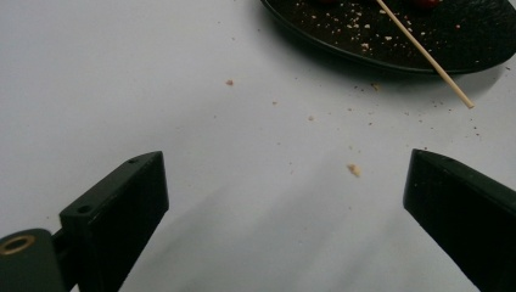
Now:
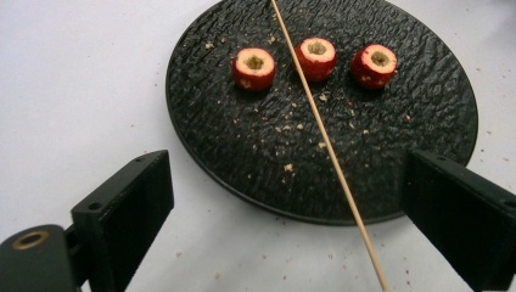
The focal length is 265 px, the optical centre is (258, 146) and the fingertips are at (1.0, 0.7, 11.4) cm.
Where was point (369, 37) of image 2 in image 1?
out of view
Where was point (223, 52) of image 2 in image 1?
out of view
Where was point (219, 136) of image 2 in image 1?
[303, 21]
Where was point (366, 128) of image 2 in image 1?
[423, 32]
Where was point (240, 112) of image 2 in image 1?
[316, 13]
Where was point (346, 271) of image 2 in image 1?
[422, 125]
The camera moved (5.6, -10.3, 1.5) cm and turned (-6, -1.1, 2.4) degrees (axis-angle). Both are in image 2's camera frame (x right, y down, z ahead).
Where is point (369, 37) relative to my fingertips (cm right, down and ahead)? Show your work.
Match in image 1: out of view, so can't triangulate
Depth ≈ 21.6 cm
Right of the camera = (x - centre x) × depth / focal length = (369 - 258) × 21.6 / 265 = 9.0 cm
Down from the camera = (y - centre y) × depth / focal length = (37 - 146) × 21.6 / 265 = -8.9 cm
Offset = (right, down, depth) - fingertips = (9.0, -8.9, 21.6) - (1.0, 0.7, 11.4) = (8.0, -9.6, 10.2) cm
Between the fingers? no
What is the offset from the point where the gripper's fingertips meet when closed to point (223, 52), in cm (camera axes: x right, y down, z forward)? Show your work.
Match in image 1: out of view, so can't triangulate
Depth ≈ 19.9 cm
Right of the camera = (x - centre x) × depth / focal length = (223 - 258) × 19.9 / 265 = -2.6 cm
Down from the camera = (y - centre y) × depth / focal length = (52 - 146) × 19.9 / 265 = -7.1 cm
Offset = (right, down, depth) - fingertips = (-2.6, -7.1, 19.9) - (1.0, 0.7, 11.4) = (-3.6, -7.8, 8.5) cm
Between the fingers? no
